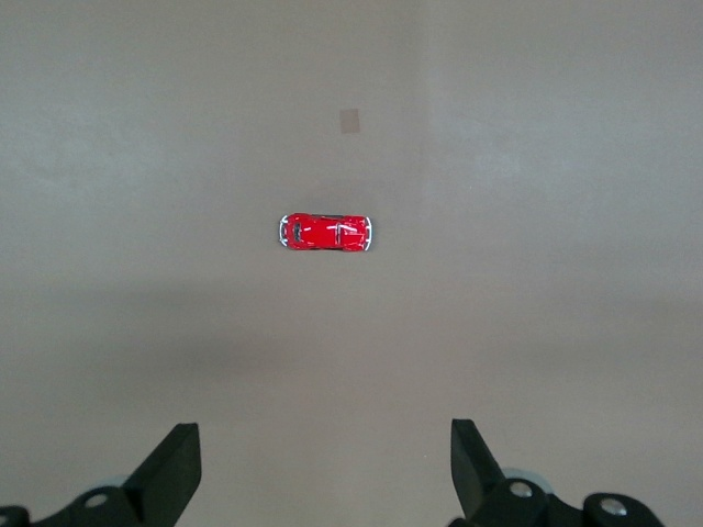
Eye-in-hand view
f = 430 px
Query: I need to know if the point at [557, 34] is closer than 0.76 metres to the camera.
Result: yes
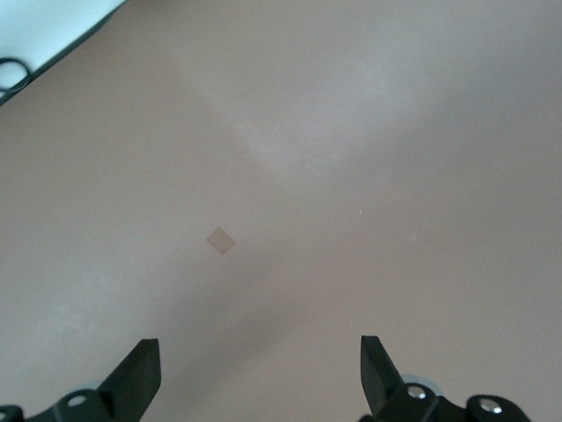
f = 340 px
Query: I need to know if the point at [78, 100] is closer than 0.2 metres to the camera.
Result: no
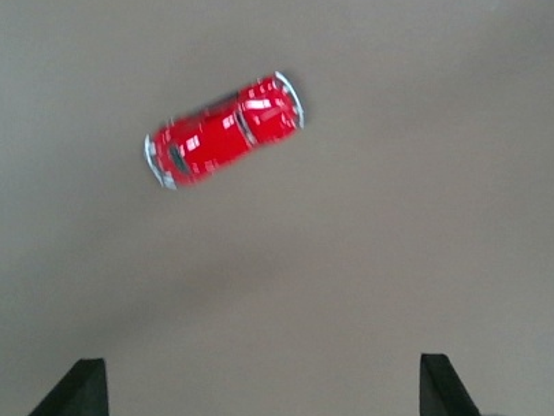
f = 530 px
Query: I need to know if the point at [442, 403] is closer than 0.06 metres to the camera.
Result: no
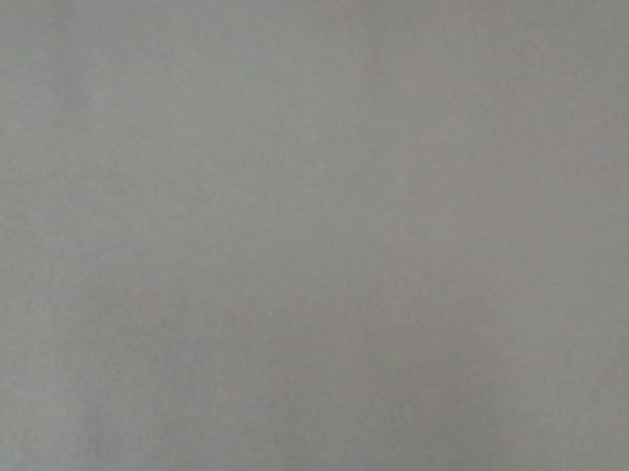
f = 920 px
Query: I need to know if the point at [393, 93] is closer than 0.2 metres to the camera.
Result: no
